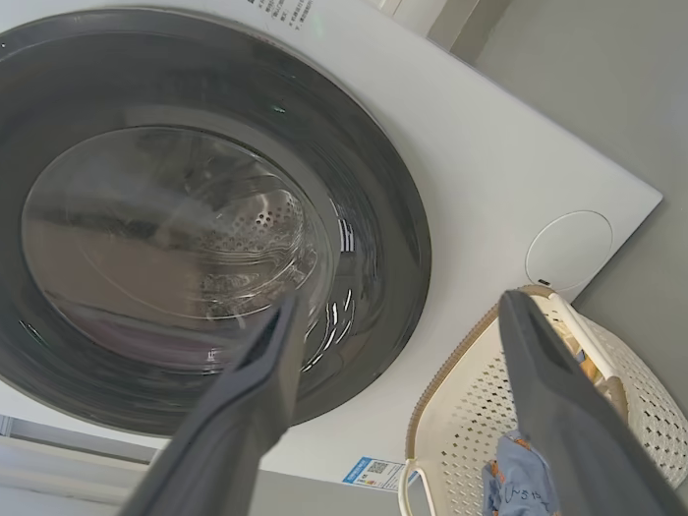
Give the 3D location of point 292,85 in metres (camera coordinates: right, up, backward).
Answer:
(-0.037, 0.124, -0.347)

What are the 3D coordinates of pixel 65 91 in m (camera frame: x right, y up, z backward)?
(-0.199, 0.119, -0.358)

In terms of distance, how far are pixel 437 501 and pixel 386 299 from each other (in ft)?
0.777

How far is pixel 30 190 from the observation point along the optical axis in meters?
0.431

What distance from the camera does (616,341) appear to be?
46.5 centimetres

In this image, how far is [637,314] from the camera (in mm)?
507

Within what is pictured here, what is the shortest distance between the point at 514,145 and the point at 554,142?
0.130ft

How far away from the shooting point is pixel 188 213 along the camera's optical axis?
1.632 ft

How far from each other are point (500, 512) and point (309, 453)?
0.263 metres

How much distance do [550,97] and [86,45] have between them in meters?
0.700

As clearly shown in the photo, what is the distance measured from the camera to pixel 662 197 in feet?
1.715

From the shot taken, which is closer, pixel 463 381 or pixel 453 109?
pixel 453 109

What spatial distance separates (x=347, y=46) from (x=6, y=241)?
343 millimetres

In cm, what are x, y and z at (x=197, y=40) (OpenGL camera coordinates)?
(-9.7, 14.4, -32.3)

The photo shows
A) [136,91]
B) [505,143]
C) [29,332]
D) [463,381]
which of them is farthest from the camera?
[463,381]

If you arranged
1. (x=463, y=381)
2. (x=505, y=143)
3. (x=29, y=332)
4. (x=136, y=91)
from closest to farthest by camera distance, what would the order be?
1. (x=136, y=91)
2. (x=505, y=143)
3. (x=29, y=332)
4. (x=463, y=381)

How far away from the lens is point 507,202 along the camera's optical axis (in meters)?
0.474

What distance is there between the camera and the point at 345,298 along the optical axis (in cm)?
49.6

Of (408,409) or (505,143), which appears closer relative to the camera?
(505,143)

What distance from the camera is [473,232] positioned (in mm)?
492

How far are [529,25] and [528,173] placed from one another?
2.147ft

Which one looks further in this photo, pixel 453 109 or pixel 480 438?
pixel 480 438

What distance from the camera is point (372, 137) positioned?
0.375 m
